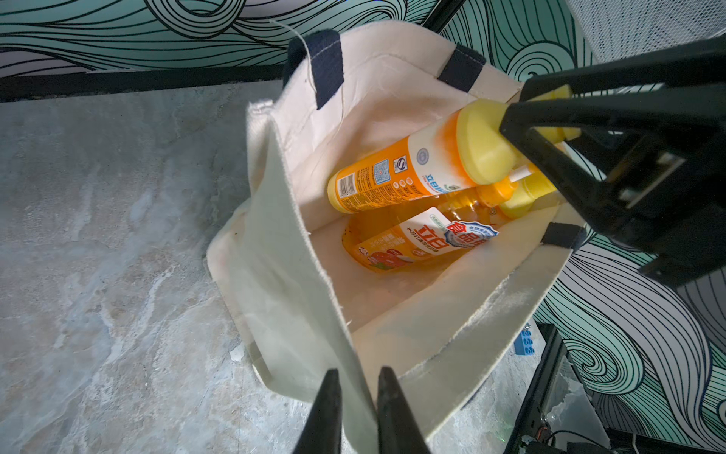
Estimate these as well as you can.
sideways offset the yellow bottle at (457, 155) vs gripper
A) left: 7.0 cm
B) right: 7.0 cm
B
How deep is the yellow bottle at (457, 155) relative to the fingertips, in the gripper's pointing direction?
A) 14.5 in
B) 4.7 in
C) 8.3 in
B
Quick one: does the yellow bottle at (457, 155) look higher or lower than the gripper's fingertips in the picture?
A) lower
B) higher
B
